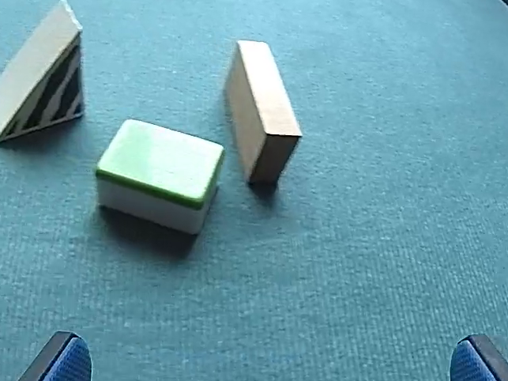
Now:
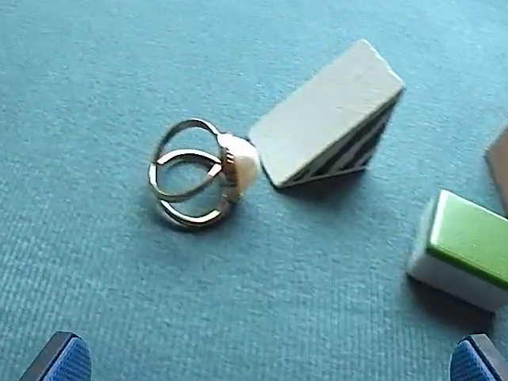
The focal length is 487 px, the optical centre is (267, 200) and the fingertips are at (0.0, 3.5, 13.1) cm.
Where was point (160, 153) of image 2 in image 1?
out of view
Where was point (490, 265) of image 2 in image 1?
[169, 184]
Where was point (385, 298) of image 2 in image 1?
[74, 226]
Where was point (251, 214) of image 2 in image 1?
out of view
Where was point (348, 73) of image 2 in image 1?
[47, 31]
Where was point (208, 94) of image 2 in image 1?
out of view
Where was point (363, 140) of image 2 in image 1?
[61, 88]
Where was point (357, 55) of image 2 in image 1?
[56, 14]
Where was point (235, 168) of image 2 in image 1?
out of view
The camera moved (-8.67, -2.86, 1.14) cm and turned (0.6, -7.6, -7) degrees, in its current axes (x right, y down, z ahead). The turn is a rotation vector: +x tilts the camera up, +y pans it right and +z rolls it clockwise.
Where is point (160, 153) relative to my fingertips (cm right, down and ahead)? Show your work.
Match in image 1: out of view, so can't triangulate
Estimated depth ≈ 16.7 cm
Right of the camera = (x − centre x) × depth ÷ focal length = (160 − 267) × 16.7 ÷ 487 = -3.7 cm
Down from the camera = (y − centre y) × depth ÷ focal length = (153 − 200) × 16.7 ÷ 487 = -1.6 cm
From the fingertips = (right, down, depth) − fingertips = (-3.7, -1.6, 16.7) − (0.0, 3.5, 13.1) = (-3.7, -5.1, 3.6) cm
Is that point where the fingertips would close? no
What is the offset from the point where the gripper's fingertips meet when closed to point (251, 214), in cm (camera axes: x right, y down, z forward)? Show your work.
Match in image 1: out of view, so can't triangulate
Estimated depth ≈ 16.9 cm
Right of the camera = (x − centre x) × depth ÷ focal length = (251 − 267) × 16.9 ÷ 487 = -0.6 cm
Down from the camera = (y − centre y) × depth ÷ focal length = (214 − 200) × 16.9 ÷ 487 = 0.5 cm
From the fingertips = (right, down, depth) − fingertips = (-0.6, 0.5, 16.9) − (0.0, 3.5, 13.1) = (-0.6, -3.0, 3.8) cm
Is that point where the fingertips would close? no
